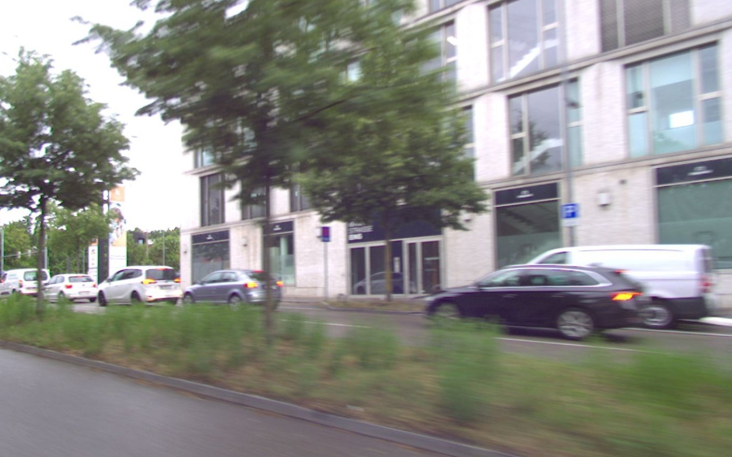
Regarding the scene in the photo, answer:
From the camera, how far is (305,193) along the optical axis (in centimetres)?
1841

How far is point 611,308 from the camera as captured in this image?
10179 millimetres

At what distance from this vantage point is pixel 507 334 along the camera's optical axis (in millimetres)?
5969

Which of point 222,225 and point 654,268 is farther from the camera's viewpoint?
point 222,225

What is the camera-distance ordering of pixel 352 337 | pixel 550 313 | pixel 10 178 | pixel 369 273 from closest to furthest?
1. pixel 352 337
2. pixel 550 313
3. pixel 10 178
4. pixel 369 273

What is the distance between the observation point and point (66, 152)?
12801 mm

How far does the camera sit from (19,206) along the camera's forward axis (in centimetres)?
1301

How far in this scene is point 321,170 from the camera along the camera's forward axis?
874cm

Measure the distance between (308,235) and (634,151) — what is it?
50.4 feet

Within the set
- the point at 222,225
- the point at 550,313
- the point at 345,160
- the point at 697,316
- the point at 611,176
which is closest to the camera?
the point at 345,160

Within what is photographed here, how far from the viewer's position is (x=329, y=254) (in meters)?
27.5

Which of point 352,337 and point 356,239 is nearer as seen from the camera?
point 352,337

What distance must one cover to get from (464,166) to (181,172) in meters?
24.6

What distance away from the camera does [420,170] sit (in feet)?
53.3

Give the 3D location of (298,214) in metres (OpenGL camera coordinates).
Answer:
(-3.70, 0.73, -28.82)

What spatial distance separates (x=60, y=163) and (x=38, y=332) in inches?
185

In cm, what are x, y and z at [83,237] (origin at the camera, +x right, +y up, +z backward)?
(-1753, -48, -3126)

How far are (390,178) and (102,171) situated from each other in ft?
26.1

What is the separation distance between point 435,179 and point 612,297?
7.38 metres

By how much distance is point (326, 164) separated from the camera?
8.62 metres

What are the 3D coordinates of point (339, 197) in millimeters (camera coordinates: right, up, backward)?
(-877, 954, -17040)

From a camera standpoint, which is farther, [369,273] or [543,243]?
[369,273]

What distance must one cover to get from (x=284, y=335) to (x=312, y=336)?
18.1 inches
